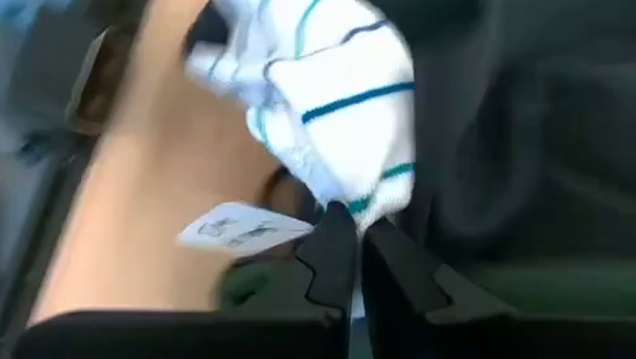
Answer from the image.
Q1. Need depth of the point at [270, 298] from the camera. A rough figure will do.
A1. around 62 mm

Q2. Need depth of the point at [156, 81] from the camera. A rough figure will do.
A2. around 218 mm

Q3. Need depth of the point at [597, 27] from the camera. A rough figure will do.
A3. around 154 mm

